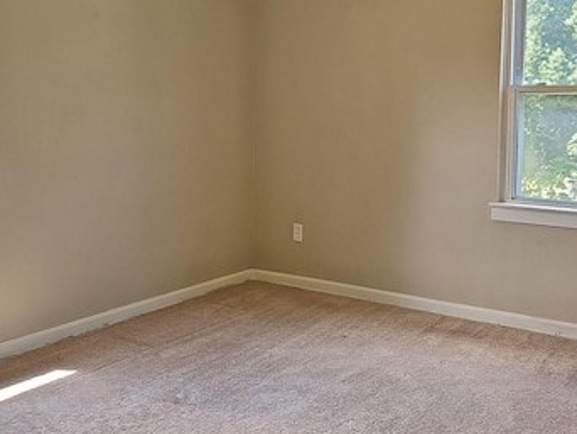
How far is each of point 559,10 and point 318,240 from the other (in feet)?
7.17

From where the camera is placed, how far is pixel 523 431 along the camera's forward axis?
2736 millimetres

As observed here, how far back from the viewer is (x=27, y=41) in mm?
3416

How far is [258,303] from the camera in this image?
4.52m

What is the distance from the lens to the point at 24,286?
3.57 metres

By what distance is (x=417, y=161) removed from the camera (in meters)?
4.26

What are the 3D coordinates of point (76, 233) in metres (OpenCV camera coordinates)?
(-1.19, 0.09, 3.80)

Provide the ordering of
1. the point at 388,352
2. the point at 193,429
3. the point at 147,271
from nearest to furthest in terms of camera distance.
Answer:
the point at 193,429, the point at 388,352, the point at 147,271

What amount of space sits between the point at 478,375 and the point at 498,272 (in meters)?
0.94

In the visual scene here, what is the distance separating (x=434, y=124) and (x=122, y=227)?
203 centimetres

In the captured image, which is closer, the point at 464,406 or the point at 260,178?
the point at 464,406

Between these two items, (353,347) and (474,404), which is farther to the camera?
(353,347)

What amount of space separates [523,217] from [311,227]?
1.52 m

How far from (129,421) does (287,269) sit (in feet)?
7.61

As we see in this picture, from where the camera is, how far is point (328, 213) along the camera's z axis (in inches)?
185

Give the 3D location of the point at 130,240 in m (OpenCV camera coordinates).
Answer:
(-0.97, 0.14, 4.14)

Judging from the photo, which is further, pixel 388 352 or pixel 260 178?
pixel 260 178

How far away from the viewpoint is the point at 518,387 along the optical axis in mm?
3159

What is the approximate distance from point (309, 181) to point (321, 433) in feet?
7.64

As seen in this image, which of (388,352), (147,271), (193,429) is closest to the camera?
(193,429)

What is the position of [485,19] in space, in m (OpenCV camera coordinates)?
(1.17, -1.18, 3.88)

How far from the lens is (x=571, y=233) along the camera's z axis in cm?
378

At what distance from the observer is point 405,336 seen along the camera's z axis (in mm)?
3867
